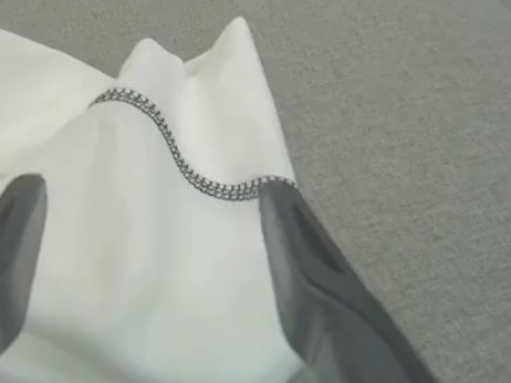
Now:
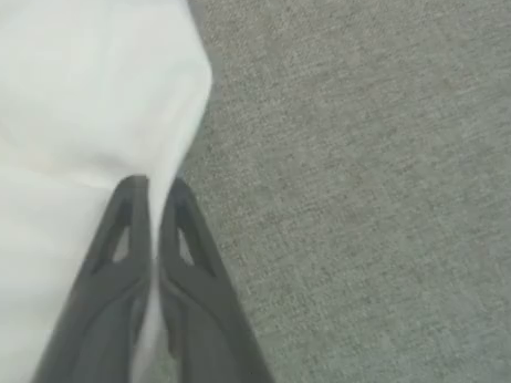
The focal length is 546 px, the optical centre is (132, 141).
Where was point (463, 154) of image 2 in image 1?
[482, 371]
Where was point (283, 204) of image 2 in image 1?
out of view
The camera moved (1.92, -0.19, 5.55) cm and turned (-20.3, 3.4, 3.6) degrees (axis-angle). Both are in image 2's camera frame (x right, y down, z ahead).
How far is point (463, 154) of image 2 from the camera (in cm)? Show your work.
Match in image 1: (482, 371)
Lens distortion: too large to triangulate
Estimated depth ~ 14.8 cm
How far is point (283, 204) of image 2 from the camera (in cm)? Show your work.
Match in image 1: out of view, so can't triangulate
Estimated depth ~ 14.2 cm
